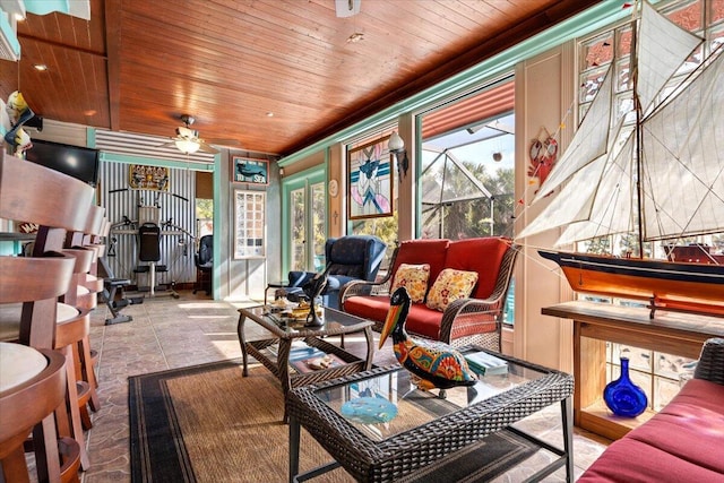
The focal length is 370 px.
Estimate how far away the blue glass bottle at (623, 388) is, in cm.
190.1
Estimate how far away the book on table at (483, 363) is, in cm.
160.2
